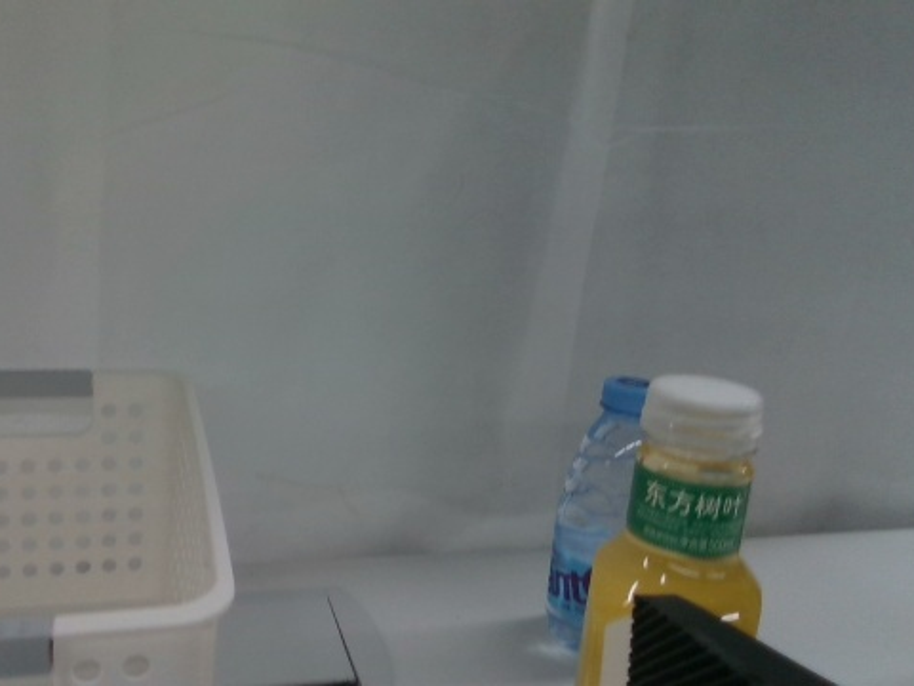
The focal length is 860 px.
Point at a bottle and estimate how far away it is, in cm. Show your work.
Position in the image: (589, 523)
Edges: (559, 641), (625, 377)
Size in pixels = √((625 − 559)² + (641 − 377)²) = 272 px
True size ≈ 14.9 cm
Depth = focal length × true size ÷ size in pixels = 860 × 14.9 ÷ 272 = 47.1 cm
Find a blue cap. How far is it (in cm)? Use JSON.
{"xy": [623, 397], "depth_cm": 45.9}
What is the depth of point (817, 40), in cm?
55.2
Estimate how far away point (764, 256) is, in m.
0.60
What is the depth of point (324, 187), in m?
0.52
